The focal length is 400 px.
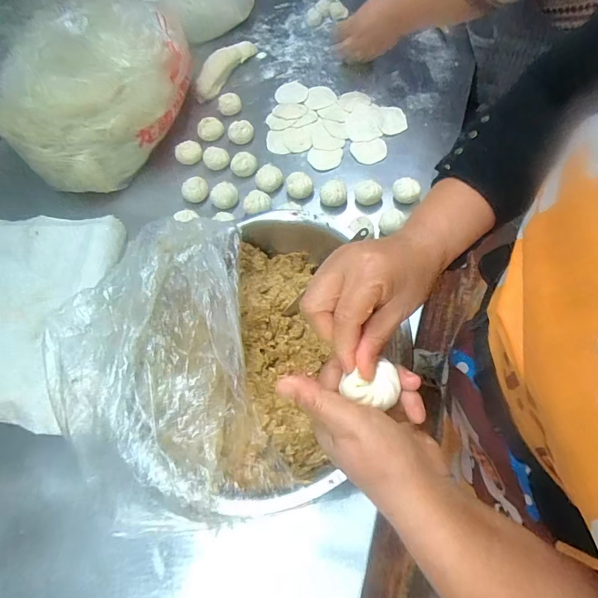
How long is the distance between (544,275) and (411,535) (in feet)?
0.542

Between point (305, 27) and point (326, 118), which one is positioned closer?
point (326, 118)

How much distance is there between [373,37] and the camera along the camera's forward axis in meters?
0.615

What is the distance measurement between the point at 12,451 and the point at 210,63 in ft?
2.213

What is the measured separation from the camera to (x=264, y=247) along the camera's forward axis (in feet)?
1.726

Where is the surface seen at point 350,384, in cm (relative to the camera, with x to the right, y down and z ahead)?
(3.6, 5.6, 27.1)

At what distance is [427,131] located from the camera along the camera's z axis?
25.64 inches

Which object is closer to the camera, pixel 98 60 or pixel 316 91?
pixel 98 60

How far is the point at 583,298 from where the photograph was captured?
7.28 inches

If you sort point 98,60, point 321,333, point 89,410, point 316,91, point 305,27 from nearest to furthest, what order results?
1. point 321,333
2. point 89,410
3. point 98,60
4. point 316,91
5. point 305,27

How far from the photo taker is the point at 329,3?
2.611 feet

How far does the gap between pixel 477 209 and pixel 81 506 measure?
0.525m

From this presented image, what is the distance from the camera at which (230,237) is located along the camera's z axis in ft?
1.568

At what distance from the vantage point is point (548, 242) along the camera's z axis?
22.1 centimetres

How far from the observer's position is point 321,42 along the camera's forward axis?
0.774m

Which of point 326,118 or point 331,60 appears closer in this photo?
point 326,118

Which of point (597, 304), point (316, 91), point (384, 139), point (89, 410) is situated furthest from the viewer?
point (316, 91)

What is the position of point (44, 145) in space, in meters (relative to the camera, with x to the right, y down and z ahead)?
(-0.355, -0.221, 0.576)

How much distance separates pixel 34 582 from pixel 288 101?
2.436ft

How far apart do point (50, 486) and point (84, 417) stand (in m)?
0.190

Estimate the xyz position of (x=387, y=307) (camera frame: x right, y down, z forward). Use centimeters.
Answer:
(6.3, 0.5, 27.6)

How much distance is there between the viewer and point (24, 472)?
20.43 inches

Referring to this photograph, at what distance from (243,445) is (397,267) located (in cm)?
24.2
